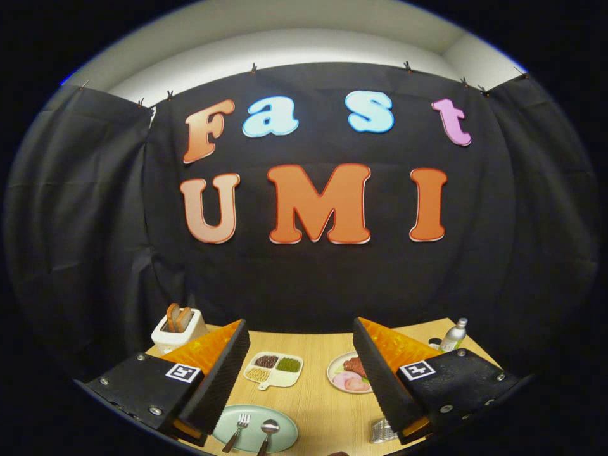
Where in the image do you see the toaster, and how far from the camera (in centimeters)? Answer "null" if you can't see it.

x=179, y=326, 44 centimeters

At which pixel can you see a food plate, and how far away, in centimeters? Answer "null" if you can't see it.

x=347, y=380, 40 centimeters

